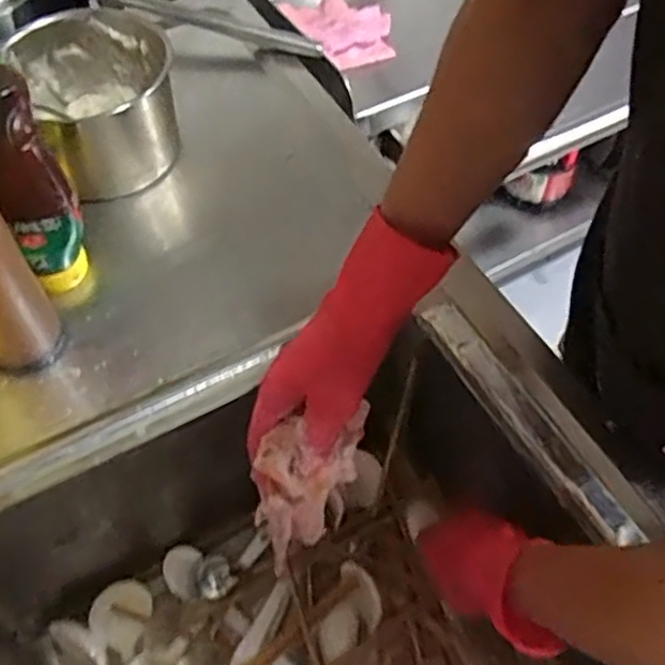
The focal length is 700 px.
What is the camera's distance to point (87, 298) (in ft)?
2.184

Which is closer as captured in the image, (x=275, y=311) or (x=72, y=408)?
(x=72, y=408)

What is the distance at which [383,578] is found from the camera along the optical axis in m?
0.751

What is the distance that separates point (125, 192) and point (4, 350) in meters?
0.214

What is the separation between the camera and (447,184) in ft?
1.548

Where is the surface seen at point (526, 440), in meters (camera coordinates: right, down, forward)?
(0.153, 0.084, 0.572)

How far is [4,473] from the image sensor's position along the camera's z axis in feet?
1.821

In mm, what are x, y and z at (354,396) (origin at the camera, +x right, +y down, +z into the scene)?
(16, 44, 497)

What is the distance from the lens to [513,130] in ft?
1.502

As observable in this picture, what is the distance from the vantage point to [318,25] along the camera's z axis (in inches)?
37.22

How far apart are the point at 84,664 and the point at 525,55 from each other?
0.690 meters

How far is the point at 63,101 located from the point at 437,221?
1.611ft

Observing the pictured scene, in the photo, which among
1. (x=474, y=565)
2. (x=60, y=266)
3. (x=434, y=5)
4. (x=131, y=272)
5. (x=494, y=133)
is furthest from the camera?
(x=434, y=5)

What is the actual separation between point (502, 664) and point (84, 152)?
638 mm

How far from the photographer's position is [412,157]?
0.464 meters

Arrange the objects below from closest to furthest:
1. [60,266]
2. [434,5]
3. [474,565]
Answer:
[474,565] < [60,266] < [434,5]

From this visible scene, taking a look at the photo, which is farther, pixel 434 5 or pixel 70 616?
pixel 434 5

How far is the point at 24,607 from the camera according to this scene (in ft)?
2.370

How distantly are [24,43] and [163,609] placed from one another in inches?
23.94

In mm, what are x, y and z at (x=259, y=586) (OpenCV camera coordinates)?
(-76, 262, 759)

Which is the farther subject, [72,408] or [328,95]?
[328,95]

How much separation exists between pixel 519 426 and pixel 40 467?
15.09 inches

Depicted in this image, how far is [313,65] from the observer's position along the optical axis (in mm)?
872
